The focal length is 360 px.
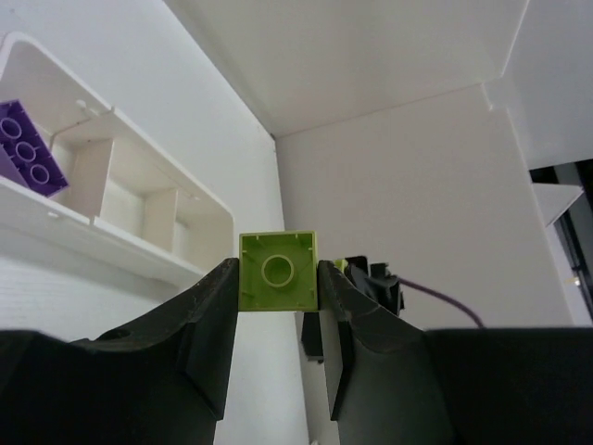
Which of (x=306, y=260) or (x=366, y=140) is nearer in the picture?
(x=306, y=260)

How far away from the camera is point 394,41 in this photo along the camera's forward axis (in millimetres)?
661

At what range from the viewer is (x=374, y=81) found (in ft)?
2.523

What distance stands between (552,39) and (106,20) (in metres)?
0.856

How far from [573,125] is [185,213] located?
121.0 centimetres

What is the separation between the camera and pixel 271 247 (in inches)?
5.98

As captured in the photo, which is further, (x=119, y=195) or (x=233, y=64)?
(x=233, y=64)

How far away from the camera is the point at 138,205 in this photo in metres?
0.362

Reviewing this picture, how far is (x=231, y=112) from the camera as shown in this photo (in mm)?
662

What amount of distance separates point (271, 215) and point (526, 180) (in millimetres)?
543

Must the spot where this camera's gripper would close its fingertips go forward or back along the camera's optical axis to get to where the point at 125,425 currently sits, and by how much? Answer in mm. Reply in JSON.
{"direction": "back", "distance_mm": 94}

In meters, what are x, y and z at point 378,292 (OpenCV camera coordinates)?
(0.075, 0.061, 0.341)

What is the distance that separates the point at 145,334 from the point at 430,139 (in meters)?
0.864

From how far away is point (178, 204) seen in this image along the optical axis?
39.5 cm

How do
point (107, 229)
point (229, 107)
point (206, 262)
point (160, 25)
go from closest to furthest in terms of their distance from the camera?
1. point (107, 229)
2. point (206, 262)
3. point (160, 25)
4. point (229, 107)

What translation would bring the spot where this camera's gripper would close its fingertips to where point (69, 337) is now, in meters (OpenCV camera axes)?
(-0.165, 0.066, 0.118)

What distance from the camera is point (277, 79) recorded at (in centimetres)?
72.6

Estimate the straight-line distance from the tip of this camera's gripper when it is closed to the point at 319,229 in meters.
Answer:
0.720

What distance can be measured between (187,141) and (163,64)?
0.101 m

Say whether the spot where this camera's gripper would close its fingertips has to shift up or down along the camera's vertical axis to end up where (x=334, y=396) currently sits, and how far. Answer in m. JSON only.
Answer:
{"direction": "down", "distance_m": 0.030}

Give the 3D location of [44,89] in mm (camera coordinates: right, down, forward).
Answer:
(-173, -94, 243)

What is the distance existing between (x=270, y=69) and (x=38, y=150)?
0.532 m

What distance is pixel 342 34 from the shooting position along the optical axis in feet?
2.070

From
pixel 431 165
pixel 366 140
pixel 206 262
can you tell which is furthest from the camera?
pixel 366 140

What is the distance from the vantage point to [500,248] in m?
0.741

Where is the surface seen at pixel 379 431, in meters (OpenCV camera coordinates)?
(0.014, 0.035, 0.061)

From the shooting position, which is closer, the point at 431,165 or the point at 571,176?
the point at 431,165
